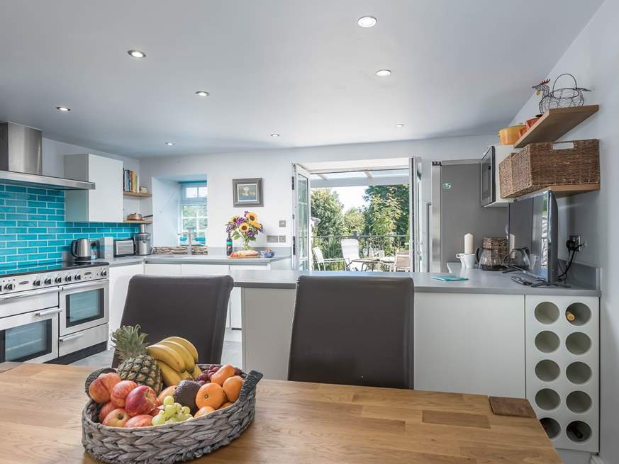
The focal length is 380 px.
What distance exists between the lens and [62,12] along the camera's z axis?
1.91 meters

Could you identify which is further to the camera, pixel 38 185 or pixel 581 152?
pixel 38 185

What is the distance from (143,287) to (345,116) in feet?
8.26

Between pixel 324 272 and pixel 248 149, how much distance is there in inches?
119

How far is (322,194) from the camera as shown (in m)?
10.0

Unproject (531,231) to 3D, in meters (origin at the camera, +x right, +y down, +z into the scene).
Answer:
(1.27, 0.00, 2.08)

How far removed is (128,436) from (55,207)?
4385 millimetres

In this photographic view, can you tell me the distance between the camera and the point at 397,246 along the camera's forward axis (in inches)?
378

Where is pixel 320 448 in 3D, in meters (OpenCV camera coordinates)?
(0.03, 0.44, 0.79)

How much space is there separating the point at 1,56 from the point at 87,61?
17.8 inches

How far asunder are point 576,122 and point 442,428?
6.02 feet

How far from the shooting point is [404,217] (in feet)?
31.7

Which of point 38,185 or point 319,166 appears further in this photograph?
point 319,166

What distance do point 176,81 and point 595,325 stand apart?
2910 millimetres

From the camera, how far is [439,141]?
14.3 ft

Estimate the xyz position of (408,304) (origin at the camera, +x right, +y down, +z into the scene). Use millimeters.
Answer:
(330, 243, 1249)

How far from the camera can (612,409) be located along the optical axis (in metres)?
1.61

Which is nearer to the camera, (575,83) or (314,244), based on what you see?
(575,83)

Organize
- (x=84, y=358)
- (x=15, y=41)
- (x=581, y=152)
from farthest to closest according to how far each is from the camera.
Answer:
(x=84, y=358) > (x=15, y=41) > (x=581, y=152)

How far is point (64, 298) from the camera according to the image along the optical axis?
3.72m

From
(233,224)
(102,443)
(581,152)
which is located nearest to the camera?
(102,443)

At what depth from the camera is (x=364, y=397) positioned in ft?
3.36

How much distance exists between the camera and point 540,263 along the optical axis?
1919 millimetres
